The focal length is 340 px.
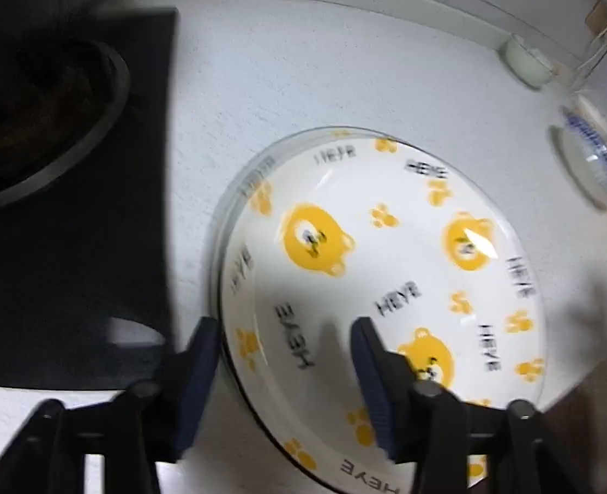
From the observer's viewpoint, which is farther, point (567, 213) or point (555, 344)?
point (567, 213)

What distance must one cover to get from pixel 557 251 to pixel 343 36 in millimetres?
333

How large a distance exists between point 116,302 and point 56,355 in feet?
0.151

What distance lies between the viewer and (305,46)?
30.5 cm

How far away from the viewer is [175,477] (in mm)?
126

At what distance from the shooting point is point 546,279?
247 millimetres

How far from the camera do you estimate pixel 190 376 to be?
8.6cm

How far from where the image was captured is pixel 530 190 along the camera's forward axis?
11.82 inches

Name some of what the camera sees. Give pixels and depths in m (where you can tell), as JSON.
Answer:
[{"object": "speckled white counter", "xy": [291, 49], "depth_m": 0.295}, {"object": "blue plate", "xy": [595, 161]}]

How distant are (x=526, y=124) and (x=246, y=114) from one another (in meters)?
0.393

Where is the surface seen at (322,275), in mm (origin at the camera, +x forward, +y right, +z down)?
(170, 9, 15)

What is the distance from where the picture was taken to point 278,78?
26.9 cm

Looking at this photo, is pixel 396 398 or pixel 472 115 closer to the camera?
pixel 396 398

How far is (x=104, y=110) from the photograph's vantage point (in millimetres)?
202

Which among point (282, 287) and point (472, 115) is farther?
point (472, 115)

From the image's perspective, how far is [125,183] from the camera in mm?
184

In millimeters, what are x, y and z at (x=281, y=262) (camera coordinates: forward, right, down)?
(162, -10, 8)

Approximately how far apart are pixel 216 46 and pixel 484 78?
0.379 m
